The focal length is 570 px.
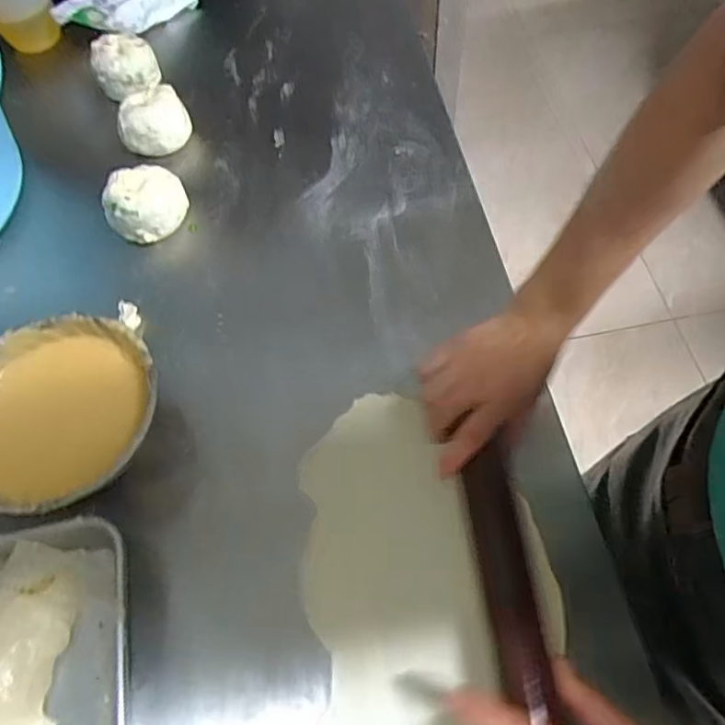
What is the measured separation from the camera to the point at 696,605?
40.5 cm

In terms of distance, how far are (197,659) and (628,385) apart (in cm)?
127.5

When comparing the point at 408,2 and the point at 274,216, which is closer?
the point at 274,216

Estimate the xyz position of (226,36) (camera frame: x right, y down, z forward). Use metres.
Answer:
(-0.202, -0.485, 0.851)

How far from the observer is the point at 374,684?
41.5 cm

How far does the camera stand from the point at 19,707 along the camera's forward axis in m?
0.41

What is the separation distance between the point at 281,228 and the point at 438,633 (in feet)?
1.37

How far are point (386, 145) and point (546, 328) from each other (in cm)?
33.9

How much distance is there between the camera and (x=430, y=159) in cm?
65.5

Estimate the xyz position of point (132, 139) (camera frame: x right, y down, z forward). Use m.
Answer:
(-0.269, -0.261, 0.669)

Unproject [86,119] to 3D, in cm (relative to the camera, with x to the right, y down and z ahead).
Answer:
(-44.6, -39.3, 92.2)

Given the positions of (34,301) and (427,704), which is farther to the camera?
(34,301)

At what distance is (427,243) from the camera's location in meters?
0.59

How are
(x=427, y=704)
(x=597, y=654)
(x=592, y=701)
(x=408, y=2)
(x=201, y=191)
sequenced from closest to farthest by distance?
(x=592, y=701) < (x=427, y=704) < (x=597, y=654) < (x=201, y=191) < (x=408, y=2)

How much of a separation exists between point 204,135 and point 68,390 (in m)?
0.38

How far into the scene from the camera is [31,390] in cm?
48.7

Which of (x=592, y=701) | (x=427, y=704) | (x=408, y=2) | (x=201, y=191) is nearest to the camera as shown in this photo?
(x=592, y=701)

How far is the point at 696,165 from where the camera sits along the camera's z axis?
36.7 cm

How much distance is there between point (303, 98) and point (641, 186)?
46.5cm

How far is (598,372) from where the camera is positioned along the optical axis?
4.692 feet

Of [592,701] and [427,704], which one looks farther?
[427,704]

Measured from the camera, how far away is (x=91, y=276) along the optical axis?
60.4 centimetres

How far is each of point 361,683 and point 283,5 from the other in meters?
0.87
